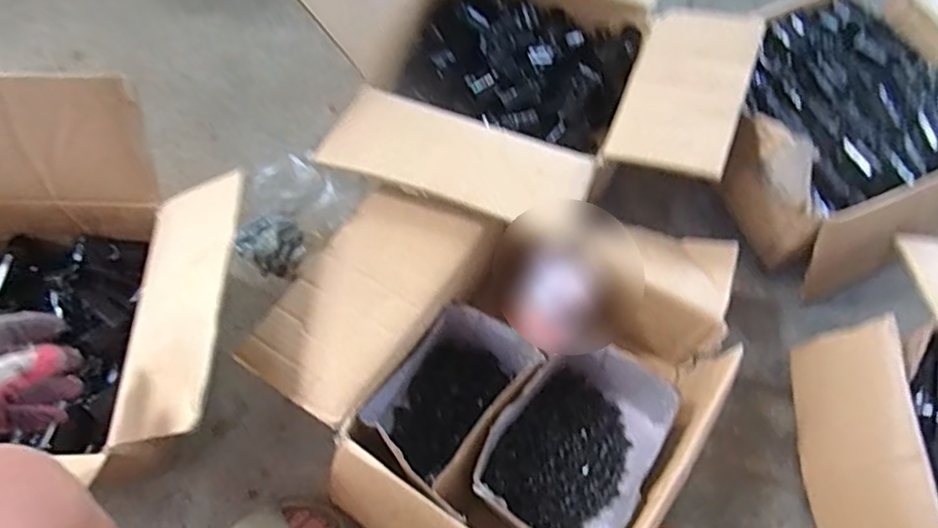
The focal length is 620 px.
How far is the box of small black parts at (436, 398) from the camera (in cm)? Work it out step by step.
Endpoints: (512, 329), (404, 481)
Real span ≈ 20.6 cm
Span in the image = √((512 - 404)² + (481 - 329)²) = 186 px
Depth = focal length · real span / span in the image = 620 · 20.6 / 186 = 68.7 cm
